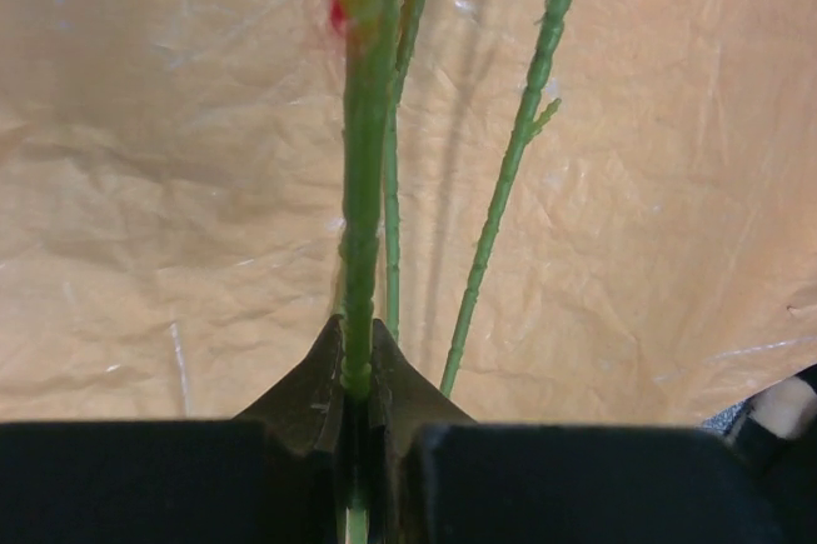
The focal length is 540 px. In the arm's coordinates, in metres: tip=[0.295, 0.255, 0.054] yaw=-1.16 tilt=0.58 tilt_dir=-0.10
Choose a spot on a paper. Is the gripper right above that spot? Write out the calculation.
Paper: pixel (84, 223)
Spot straight below the gripper: (318, 267)
Error right in the picture ≈ -0.071 m
Error up in the picture ≈ 0.024 m
Picture right, in the arm's axes = (cos(yaw), sin(yaw)) = (cos(-1.16), sin(-1.16)) = (0.399, -0.917)
Picture up, in the arm's axes = (-sin(yaw), cos(yaw)) = (0.917, 0.399)
Move = error right × picture right + error up × picture up = -0.071 × (0.399, -0.917) + 0.024 × (0.917, 0.399) = (-0.006, 0.075) m
Goal = tip + move = (0.295, 0.255) + (-0.006, 0.075) = (0.289, 0.330) m
Distance to move = √((-0.006)² + 0.075²) = 0.075 m
Lined up (within 0.02 m)? 0.075 ≥ 0.02, so no
